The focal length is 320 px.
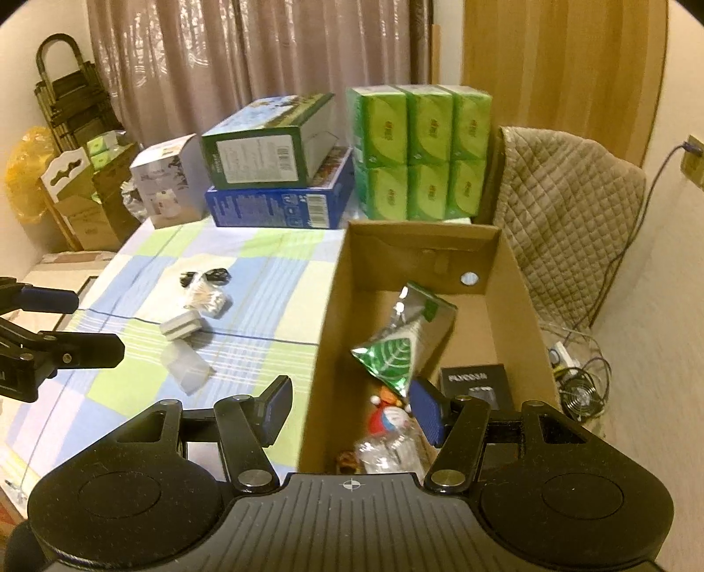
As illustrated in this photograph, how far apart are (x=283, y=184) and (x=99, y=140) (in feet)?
4.28

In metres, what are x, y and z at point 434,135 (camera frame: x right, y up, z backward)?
(0.147, 0.298, -0.513)

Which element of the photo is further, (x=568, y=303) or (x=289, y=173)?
(x=568, y=303)

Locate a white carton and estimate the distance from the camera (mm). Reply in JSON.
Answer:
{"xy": [164, 185], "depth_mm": 626}

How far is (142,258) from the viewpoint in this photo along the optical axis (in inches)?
24.96

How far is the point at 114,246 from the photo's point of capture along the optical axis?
3.812ft

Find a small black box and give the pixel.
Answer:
(477, 387)

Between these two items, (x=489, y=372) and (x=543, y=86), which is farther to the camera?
(x=543, y=86)

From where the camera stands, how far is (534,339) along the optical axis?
0.30 m

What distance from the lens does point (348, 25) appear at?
104.4 centimetres

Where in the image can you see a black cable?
(206,276)

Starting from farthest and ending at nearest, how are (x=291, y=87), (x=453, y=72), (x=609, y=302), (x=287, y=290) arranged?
(x=291, y=87), (x=609, y=302), (x=453, y=72), (x=287, y=290)

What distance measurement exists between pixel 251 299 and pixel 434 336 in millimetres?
301

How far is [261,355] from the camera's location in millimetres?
458

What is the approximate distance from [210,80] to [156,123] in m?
0.45

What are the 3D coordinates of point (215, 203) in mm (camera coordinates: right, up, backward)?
(-288, 217, -639)

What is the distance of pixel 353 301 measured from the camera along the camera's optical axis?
493 millimetres

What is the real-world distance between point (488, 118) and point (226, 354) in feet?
1.99

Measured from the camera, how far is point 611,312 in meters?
0.72

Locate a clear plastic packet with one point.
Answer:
(387, 453)

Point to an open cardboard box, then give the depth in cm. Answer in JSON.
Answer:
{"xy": [519, 281], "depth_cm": 34.6}

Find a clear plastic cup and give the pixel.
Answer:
[187, 367]

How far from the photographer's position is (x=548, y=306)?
2.652 feet
